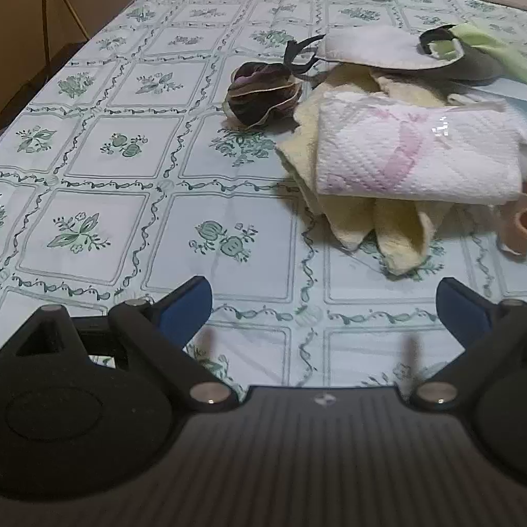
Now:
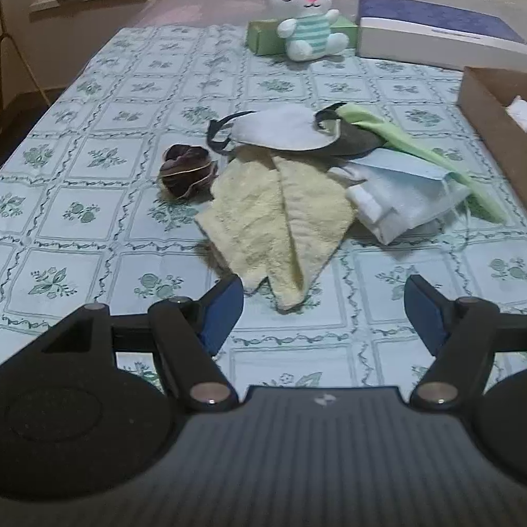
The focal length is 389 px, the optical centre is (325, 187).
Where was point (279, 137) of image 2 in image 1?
[382, 55]
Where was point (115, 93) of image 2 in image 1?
[170, 19]
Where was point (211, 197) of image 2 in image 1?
[294, 125]
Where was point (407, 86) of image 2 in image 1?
[504, 27]
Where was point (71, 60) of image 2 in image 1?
[121, 8]
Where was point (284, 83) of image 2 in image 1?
[368, 12]
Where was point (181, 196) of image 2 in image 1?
[255, 123]
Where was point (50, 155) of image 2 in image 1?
[90, 83]
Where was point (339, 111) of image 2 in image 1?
[453, 31]
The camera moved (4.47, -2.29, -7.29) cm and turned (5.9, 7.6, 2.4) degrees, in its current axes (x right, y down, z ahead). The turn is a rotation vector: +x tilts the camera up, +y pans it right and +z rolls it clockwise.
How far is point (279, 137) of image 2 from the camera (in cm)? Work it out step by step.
Same point in image 1: (382, 55)
Lens distortion: too large to triangulate
Depth ≈ 35.7 cm
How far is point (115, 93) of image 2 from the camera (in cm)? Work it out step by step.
Same point in image 1: (170, 19)
Lens distortion: too large to triangulate
Depth ≈ 49.4 cm
